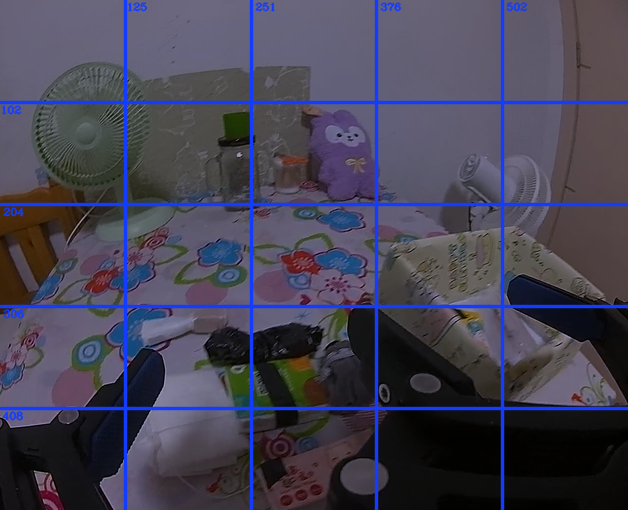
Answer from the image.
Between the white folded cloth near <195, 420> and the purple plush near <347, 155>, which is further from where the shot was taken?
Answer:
the purple plush
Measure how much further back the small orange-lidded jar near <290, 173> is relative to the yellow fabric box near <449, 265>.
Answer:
34.1 centimetres
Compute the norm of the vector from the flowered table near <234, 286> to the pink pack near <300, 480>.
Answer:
25.2 centimetres
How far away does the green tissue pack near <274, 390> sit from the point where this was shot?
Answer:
21.2 centimetres
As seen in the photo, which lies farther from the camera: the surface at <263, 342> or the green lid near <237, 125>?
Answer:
the green lid near <237, 125>
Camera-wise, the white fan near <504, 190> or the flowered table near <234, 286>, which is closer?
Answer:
the flowered table
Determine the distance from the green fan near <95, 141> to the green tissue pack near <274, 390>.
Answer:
42.3 centimetres
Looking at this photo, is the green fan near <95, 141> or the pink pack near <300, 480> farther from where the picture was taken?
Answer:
the green fan
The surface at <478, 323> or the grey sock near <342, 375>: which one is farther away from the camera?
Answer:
the surface at <478, 323>
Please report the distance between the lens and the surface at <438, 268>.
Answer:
28.7 centimetres
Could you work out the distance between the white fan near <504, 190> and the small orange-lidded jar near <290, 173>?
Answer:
57.4 centimetres
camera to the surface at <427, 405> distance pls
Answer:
5.4 centimetres
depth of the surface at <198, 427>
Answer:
18.6 centimetres
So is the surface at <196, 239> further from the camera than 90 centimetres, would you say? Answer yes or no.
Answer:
no
